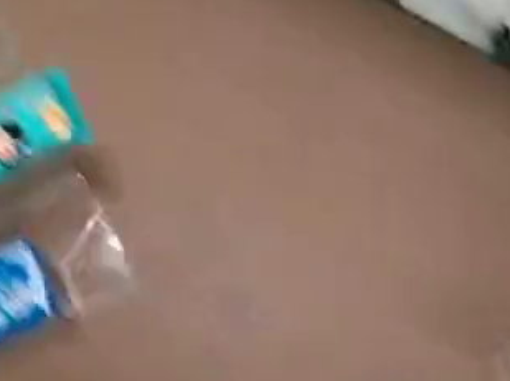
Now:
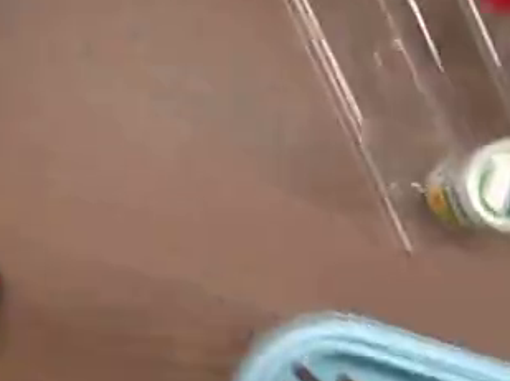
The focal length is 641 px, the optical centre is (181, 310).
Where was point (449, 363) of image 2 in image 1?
out of view
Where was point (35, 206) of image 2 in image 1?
out of view
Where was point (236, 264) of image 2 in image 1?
out of view
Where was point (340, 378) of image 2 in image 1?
out of view
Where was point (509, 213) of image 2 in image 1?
out of view
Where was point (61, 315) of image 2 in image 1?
out of view
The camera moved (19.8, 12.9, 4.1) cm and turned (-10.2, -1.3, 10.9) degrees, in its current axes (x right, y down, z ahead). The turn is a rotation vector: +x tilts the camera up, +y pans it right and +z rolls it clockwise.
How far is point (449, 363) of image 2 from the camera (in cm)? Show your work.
In image 1: out of view, so can't triangulate
Depth ~ 35.0 cm
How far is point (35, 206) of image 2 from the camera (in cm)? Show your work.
In image 1: out of view, so can't triangulate
Depth ~ 52.9 cm
